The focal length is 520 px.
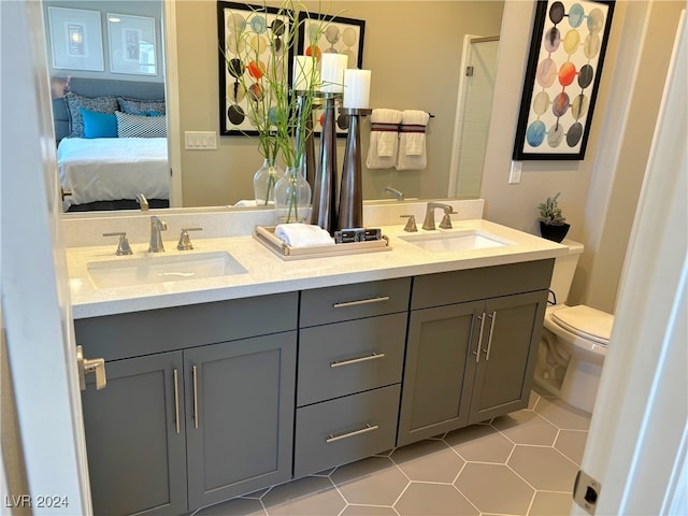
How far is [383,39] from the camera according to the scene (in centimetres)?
226

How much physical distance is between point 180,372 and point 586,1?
8.35ft

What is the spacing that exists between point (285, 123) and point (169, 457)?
127cm

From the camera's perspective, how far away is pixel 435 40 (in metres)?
2.38

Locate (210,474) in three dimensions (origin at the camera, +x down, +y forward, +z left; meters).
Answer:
(0.72, 1.73, 0.44)

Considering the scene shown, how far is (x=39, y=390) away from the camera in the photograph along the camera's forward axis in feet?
1.78

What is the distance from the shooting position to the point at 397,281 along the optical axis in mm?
1864

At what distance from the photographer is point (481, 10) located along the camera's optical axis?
2400mm

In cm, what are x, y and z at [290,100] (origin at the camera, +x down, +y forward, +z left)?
(-62, 206, 21)

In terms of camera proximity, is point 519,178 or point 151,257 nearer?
point 151,257

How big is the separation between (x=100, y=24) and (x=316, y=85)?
764 mm

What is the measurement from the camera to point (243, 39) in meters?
1.96

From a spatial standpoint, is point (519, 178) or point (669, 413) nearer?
point (669, 413)

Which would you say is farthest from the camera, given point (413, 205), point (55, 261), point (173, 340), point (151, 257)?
point (413, 205)

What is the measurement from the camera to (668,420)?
1.90ft

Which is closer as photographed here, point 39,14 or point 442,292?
point 39,14

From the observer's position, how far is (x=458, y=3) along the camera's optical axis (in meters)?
2.37

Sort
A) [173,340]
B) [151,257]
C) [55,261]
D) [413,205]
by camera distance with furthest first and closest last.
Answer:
1. [413,205]
2. [151,257]
3. [173,340]
4. [55,261]

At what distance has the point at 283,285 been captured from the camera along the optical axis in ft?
5.33

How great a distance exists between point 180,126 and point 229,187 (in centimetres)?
29

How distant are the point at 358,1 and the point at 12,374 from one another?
6.74 feet

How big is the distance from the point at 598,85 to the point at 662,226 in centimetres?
259

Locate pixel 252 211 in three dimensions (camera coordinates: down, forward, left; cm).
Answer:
(-19, 211, 37)
